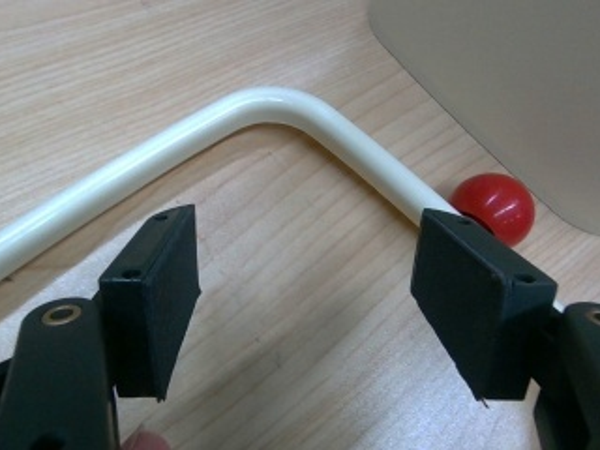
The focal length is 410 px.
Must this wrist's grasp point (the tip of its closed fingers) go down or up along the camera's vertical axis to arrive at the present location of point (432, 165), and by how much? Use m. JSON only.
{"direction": "up", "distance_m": 0.029}

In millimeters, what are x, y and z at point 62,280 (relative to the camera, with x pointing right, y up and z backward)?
(-70, -16, -115)

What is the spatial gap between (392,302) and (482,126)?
0.258ft

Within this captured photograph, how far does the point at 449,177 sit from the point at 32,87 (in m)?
0.154

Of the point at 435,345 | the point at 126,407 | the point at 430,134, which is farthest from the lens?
the point at 430,134

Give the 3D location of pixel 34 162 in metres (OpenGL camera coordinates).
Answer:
(-0.088, 0.021, -0.128)

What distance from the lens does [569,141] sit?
137mm

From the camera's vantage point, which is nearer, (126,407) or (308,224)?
(126,407)

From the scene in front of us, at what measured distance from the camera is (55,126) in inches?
5.28

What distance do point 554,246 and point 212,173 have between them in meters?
0.121

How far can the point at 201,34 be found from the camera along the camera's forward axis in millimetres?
161

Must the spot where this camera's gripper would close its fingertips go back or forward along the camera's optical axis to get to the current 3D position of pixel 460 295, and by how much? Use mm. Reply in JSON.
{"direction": "back", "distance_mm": 39}

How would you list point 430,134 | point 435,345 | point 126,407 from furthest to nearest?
point 430,134
point 435,345
point 126,407

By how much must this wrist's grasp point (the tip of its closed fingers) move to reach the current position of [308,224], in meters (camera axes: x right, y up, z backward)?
(0.001, 0.008, -0.021)

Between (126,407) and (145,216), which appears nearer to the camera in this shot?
(126,407)

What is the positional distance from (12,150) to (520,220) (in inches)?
6.41

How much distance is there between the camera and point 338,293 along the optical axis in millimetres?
128

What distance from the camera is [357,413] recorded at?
115 millimetres

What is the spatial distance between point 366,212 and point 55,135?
0.110m

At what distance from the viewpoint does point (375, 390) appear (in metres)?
0.118

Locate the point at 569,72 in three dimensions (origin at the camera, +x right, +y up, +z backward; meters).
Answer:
(0.081, 0.046, -0.128)

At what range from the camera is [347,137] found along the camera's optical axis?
5.13 inches

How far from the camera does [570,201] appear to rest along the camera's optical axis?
14.7cm

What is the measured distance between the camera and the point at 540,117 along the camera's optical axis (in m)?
0.140

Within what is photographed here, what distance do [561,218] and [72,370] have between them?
163mm

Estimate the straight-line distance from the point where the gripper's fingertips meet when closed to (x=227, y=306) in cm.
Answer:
2.9

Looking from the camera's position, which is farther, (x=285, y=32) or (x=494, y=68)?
(x=285, y=32)
